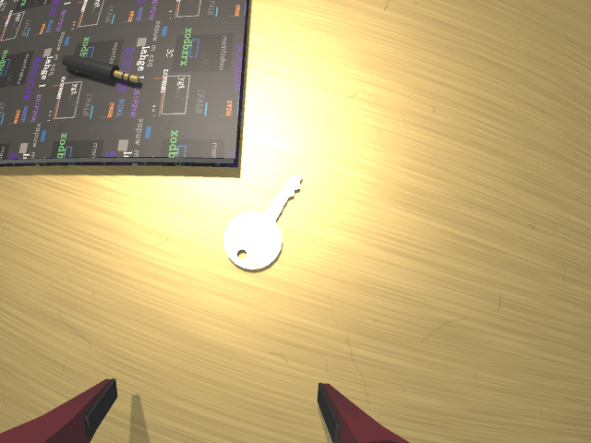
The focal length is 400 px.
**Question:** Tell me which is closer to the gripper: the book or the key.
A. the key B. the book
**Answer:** A

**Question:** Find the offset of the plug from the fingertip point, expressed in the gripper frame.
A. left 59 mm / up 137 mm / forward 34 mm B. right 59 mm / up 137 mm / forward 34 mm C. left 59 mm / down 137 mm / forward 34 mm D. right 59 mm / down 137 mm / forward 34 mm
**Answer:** A

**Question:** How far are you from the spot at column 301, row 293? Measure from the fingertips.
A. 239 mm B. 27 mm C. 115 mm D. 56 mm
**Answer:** D

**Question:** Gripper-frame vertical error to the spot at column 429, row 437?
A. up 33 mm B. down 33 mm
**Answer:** B

